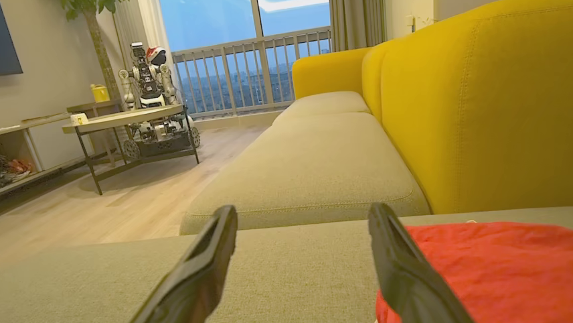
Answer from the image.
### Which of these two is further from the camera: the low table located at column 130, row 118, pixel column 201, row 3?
pixel column 201, row 3

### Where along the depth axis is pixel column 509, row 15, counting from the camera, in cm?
~46.0 cm

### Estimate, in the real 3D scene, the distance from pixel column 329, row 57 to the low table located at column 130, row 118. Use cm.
~139.9 cm

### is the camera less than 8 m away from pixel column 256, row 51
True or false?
true

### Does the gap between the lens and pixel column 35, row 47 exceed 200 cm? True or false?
true

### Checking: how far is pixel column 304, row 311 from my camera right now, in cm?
~31.5 cm

